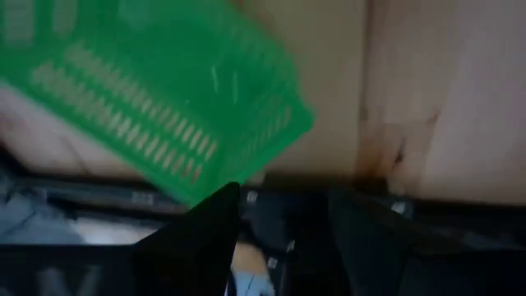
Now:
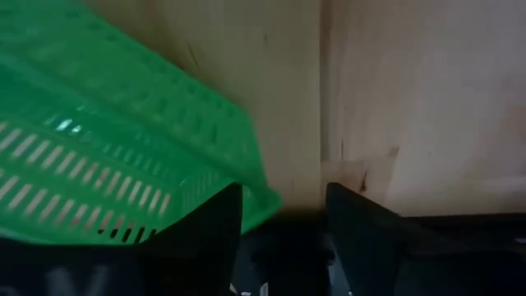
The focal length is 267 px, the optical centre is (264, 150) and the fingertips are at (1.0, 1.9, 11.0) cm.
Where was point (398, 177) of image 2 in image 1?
[436, 150]
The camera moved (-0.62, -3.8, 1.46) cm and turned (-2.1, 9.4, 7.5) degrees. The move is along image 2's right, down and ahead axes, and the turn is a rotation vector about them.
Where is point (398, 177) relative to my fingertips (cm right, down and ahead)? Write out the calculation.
In image 1: (436, 150)
Lens distortion: small
Without the rotation = (436, 150) rotated by (2.1, -9.4, -7.5) degrees = (378, 123)
Disparity in y = 123 − 177 = -54 px
Pixels from centre = 123 − 150 = -27 px
Depth = (focal length × move down − pixels from centre × move ahead) / disparity = (267 × (-3.8) − (-27) × 1.46) / (-54) = (-1014.6 − (-39.42)) / (-54) = -975.18 / (-54) = 18.1 cm
Right of the camera = (x − centre x) × depth / focal length = (398 − 264) × 18.1 / 267 = 9.1 cm
Down from the camera = (y − centre y) × depth / focal length = (177 − 150) × 18.1 / 267 = 1.8 cm
Offset = (right, down, depth) − fingertips = (9.1, 1.8, 18.1) − (1.0, 1.9, 11.0) = (8.1, -0.1, 7.1) cm
Between the fingers? no
